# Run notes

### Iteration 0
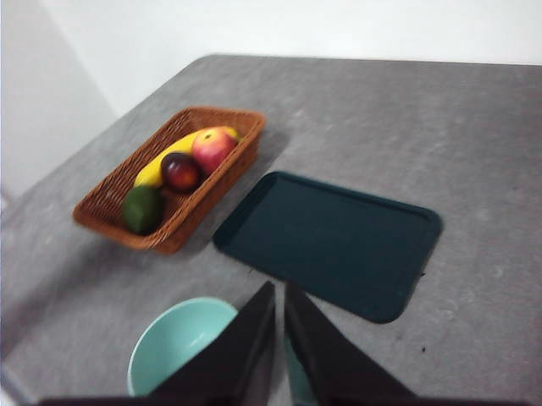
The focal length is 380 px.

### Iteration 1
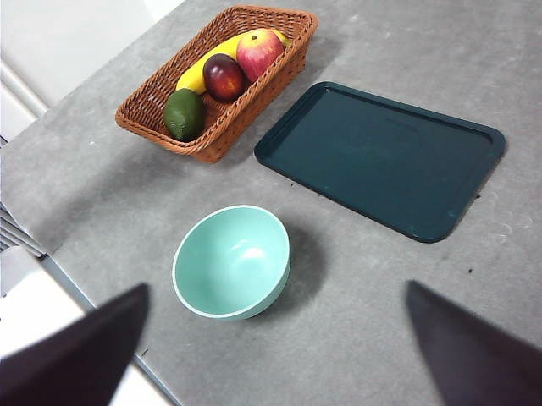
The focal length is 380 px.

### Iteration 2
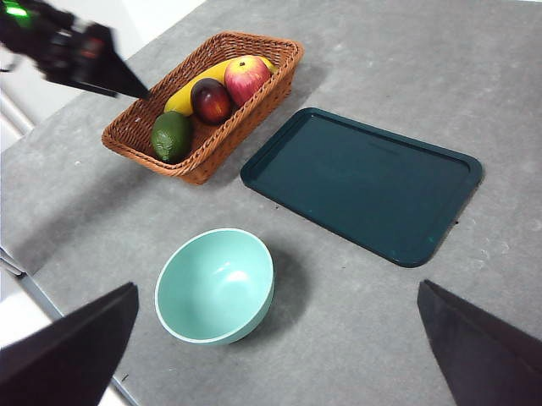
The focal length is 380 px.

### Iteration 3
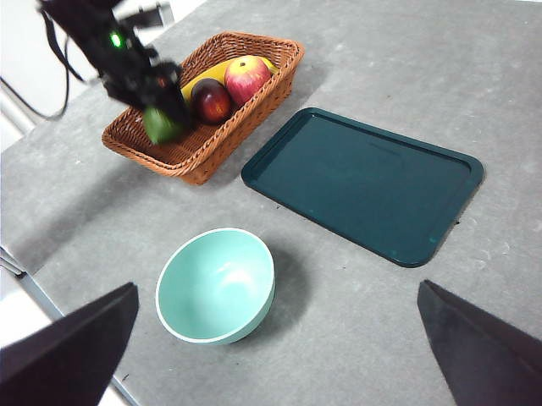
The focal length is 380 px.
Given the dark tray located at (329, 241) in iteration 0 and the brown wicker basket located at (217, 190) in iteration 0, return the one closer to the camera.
the dark tray
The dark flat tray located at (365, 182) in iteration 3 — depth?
roughly 46.5 cm
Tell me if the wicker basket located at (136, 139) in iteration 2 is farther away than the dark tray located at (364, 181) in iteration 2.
yes
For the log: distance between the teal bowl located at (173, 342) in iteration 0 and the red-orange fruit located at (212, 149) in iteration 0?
roughly 28.5 cm
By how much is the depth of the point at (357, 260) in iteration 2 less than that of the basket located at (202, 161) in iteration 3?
7.7 cm
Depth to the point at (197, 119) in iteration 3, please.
roughly 60.7 cm
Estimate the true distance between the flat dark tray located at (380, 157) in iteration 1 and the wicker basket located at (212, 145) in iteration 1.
roughly 21.3 cm
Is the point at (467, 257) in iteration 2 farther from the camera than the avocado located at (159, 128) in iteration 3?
no
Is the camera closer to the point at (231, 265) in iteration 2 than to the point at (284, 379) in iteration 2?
no
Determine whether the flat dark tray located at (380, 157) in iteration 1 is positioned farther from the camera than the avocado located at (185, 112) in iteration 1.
no
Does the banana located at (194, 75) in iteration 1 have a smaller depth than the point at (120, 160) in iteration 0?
yes
